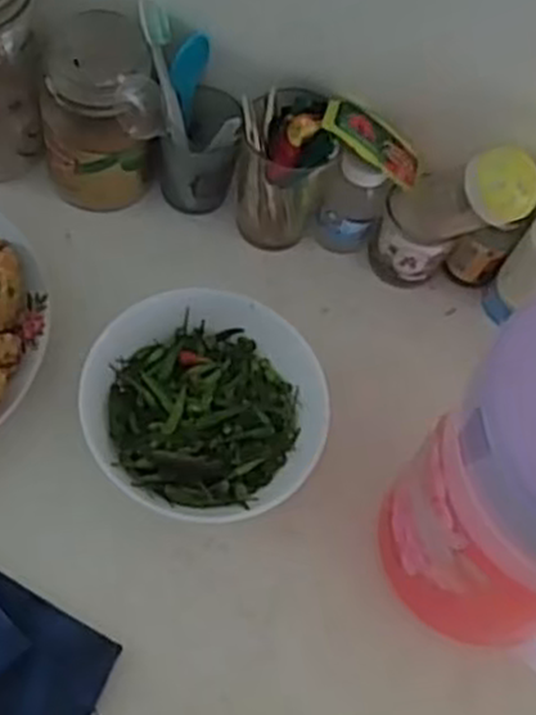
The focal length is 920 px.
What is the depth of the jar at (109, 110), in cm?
61.0
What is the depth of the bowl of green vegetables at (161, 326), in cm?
55.9
